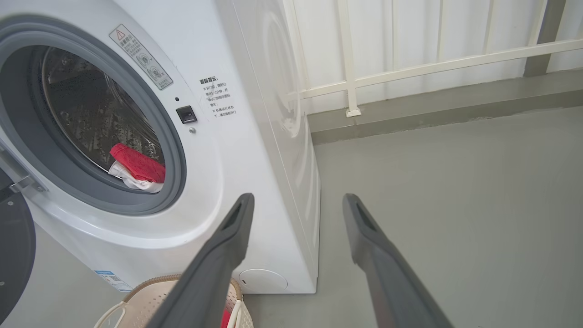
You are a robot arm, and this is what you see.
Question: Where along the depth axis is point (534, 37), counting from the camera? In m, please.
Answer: The depth is 0.878 m.

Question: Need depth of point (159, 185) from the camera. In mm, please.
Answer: It's roughly 471 mm from the lens.

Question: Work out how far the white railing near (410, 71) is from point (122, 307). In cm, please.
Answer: I'd say 136.0 cm.

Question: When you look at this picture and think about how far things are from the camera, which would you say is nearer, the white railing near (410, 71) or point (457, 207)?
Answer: Going with point (457, 207).

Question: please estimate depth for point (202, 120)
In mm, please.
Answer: Looks like 294 mm.

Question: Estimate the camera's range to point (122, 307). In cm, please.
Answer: It's about 46.7 cm away.

